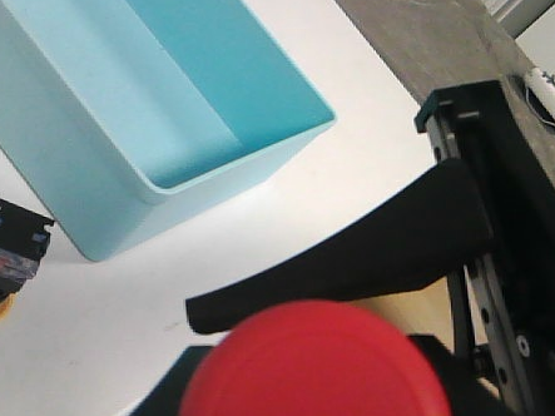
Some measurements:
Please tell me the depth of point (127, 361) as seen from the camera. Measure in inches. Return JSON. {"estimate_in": 16.1}
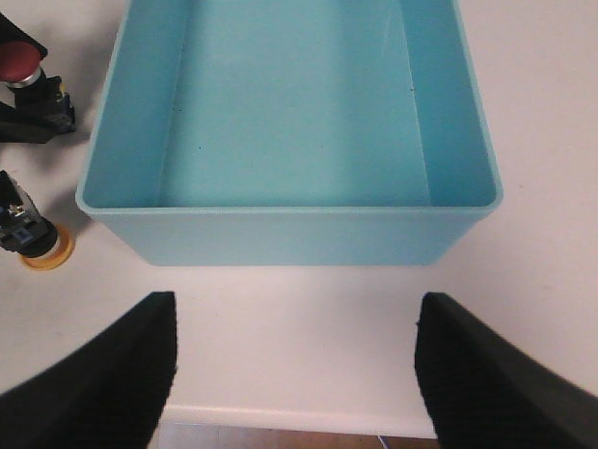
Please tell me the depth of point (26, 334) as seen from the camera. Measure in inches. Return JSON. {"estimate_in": 13.5}
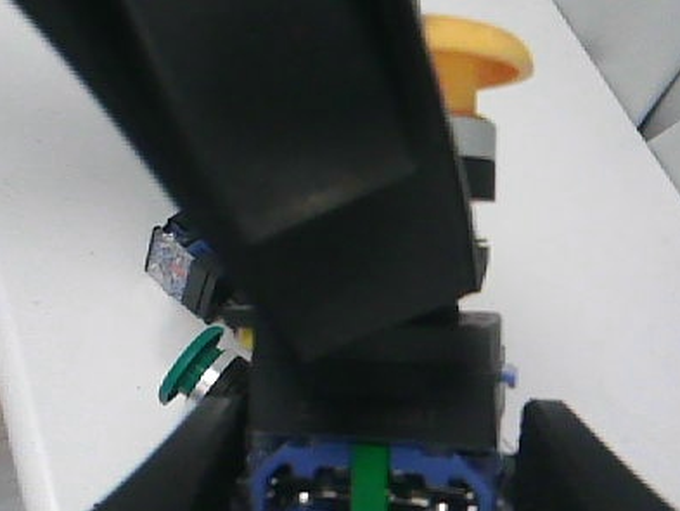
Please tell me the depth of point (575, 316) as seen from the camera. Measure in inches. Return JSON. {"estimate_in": 20.5}
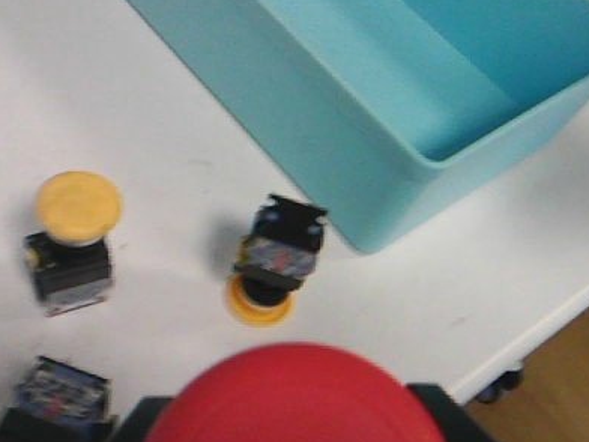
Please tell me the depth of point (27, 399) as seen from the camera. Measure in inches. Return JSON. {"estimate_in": 11.6}
